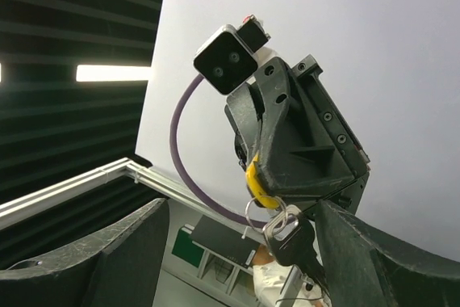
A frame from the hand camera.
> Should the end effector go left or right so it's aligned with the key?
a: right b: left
a
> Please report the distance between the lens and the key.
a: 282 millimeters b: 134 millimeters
b
